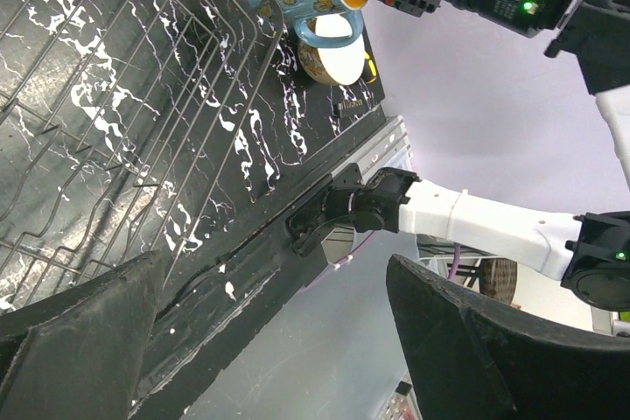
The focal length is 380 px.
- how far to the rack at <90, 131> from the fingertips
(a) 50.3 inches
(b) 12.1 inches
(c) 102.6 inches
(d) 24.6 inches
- b
